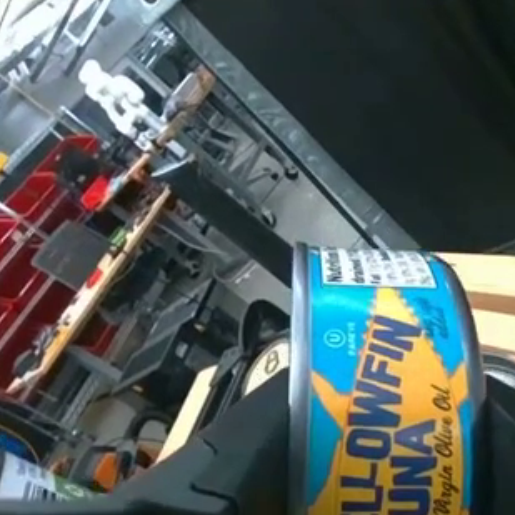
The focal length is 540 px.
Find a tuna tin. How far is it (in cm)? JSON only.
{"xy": [385, 419], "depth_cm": 8.3}
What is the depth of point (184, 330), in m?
2.185
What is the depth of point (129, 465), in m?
1.889
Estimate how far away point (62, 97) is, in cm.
431.1
